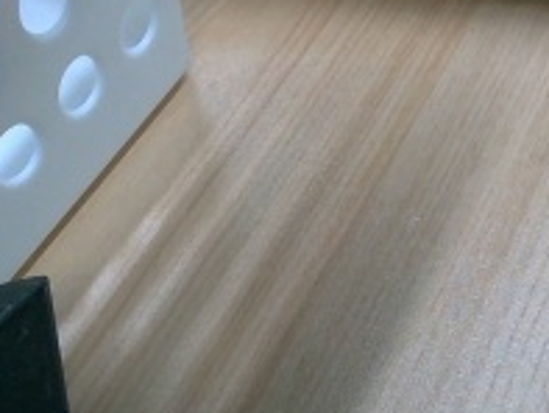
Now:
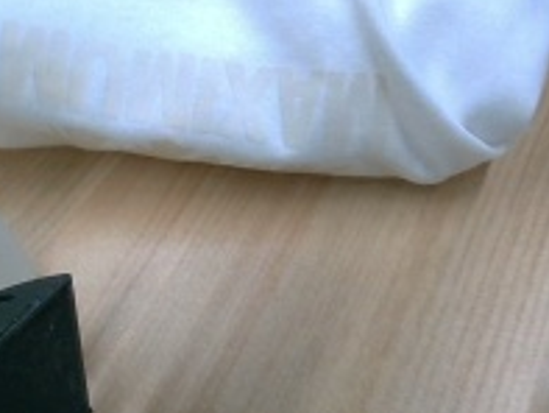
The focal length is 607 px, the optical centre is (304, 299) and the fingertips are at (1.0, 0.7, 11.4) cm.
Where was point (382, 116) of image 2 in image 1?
out of view
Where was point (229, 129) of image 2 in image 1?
out of view
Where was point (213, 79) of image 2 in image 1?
out of view
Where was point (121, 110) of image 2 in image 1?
out of view
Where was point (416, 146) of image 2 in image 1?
out of view
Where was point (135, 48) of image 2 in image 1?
out of view
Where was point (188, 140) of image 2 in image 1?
out of view
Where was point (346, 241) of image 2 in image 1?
[500, 56]
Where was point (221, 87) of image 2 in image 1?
out of view
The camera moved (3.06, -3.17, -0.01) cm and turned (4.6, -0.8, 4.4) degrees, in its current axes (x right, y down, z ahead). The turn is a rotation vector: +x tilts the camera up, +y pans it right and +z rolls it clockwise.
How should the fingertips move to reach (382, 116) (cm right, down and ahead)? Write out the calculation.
Same point in image 1: out of view, so can't triangulate
Estimated depth ~ 11.9 cm
Right of the camera = (x - centre x) * depth / focal length = (382 - 304) * 11.9 / 607 = 1.5 cm
Down from the camera = (y - centre y) * depth / focal length = (116 - 299) * 11.9 / 607 = -3.6 cm
From the fingertips = (right, down, depth) - fingertips = (1.5, -3.6, 11.9) - (1.0, 0.7, 11.4) = (0.5, -4.3, 0.5) cm
Between the fingers? no
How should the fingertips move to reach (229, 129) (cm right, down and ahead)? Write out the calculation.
Same point in image 1: out of view, so can't triangulate
Estimated depth ~ 12.5 cm
Right of the camera = (x - centre x) * depth / focal length = (229 - 304) * 12.5 / 607 = -1.5 cm
Down from the camera = (y - centre y) * depth / focal length = (129 - 299) * 12.5 / 607 = -3.5 cm
From the fingertips = (right, down, depth) - fingertips = (-1.5, -3.5, 12.5) - (1.0, 0.7, 11.4) = (-2.5, -4.2, 1.1) cm
Between the fingers? no
